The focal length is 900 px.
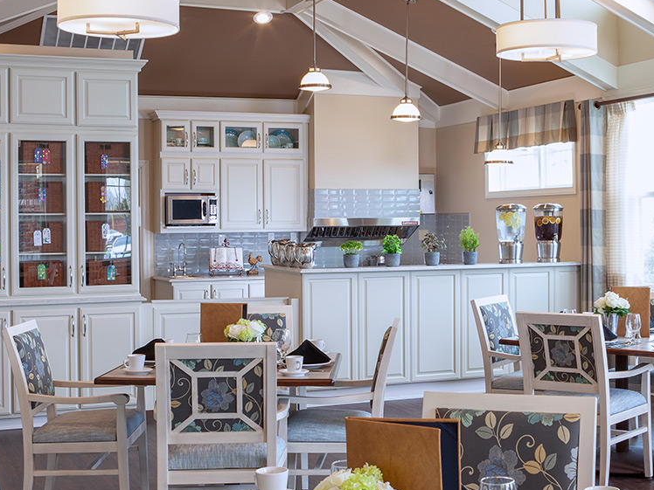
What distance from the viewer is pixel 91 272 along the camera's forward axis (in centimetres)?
657

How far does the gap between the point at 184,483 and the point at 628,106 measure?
5.07 m

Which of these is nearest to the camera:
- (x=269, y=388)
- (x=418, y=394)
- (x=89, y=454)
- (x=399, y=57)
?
(x=269, y=388)

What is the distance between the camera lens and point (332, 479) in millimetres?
1601

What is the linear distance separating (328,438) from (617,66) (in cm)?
458

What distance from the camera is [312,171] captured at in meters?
9.30

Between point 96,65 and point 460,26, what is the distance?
119 inches

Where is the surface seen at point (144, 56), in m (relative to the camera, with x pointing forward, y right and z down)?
(8.73, -1.71, -1.79)

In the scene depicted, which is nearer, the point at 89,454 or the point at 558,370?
the point at 558,370

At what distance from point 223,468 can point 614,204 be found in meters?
4.73

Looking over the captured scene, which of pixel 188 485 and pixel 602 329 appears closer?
pixel 188 485

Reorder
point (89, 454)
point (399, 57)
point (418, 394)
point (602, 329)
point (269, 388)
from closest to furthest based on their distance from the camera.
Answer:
1. point (269, 388)
2. point (602, 329)
3. point (89, 454)
4. point (418, 394)
5. point (399, 57)

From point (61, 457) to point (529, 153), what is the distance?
16.5ft

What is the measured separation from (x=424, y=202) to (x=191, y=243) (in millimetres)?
2534

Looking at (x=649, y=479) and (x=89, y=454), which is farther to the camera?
(x=89, y=454)

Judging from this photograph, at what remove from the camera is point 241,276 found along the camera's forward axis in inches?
360

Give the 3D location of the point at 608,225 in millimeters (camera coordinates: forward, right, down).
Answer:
(7288, 2346, -160)

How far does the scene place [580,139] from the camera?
24.3 feet

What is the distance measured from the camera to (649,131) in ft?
23.0

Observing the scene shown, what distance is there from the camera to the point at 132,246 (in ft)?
21.9

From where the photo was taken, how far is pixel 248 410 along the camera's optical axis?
3.56 meters

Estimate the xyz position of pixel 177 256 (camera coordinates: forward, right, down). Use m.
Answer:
(9.41, -1.51, 0.12)

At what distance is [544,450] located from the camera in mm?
2256
